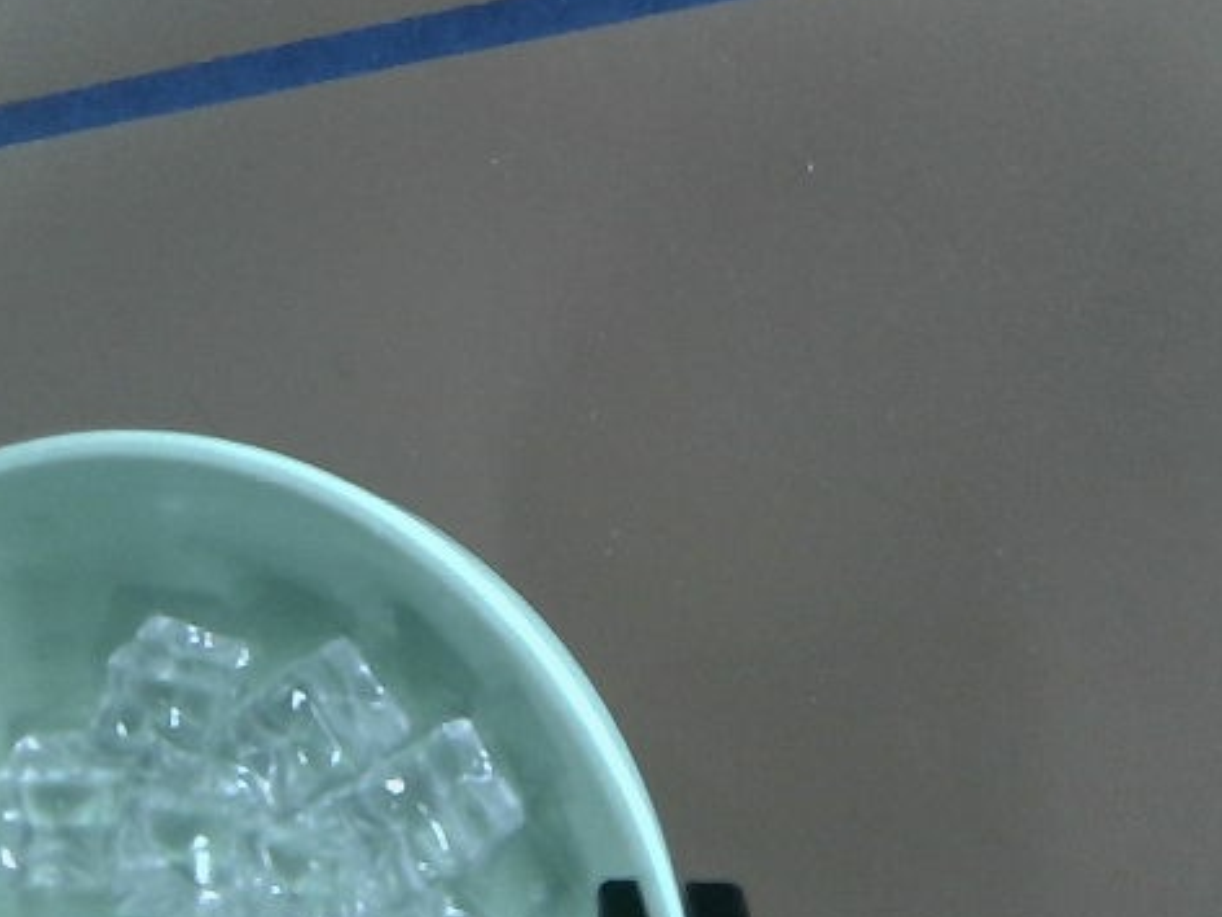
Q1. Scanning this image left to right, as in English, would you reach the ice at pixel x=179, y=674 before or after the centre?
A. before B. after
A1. A

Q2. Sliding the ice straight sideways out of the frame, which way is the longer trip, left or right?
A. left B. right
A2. B

